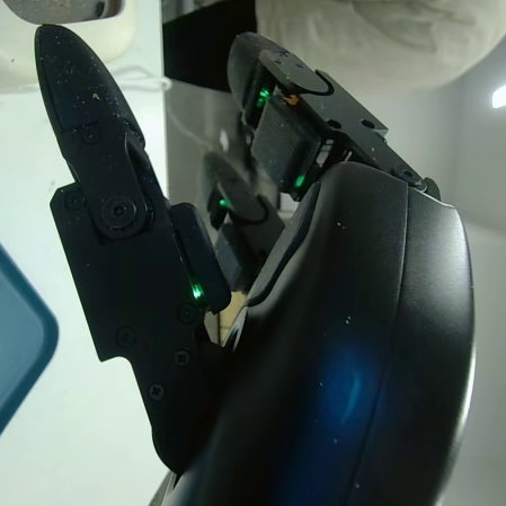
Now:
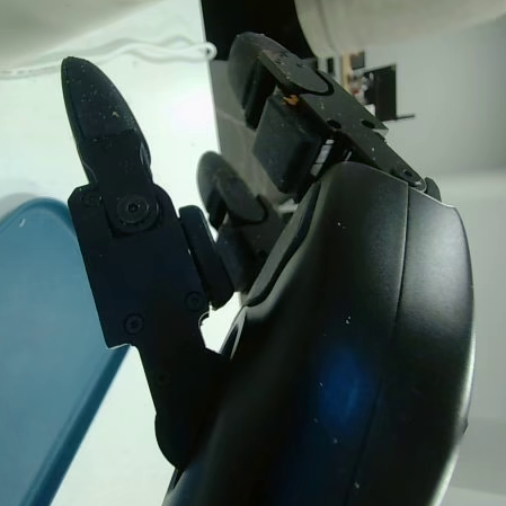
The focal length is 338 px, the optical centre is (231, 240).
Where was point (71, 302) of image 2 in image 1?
out of view
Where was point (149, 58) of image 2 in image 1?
hidden
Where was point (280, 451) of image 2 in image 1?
on the gripper
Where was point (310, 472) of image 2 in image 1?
on the gripper
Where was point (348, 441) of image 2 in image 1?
on the gripper
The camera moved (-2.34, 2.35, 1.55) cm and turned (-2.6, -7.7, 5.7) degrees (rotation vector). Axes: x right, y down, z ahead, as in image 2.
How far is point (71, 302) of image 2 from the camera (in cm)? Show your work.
In image 1: out of view, so can't triangulate
Depth ≈ 28.0 cm
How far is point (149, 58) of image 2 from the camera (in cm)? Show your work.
In image 1: hidden, so can't triangulate
Depth ≈ 39.5 cm
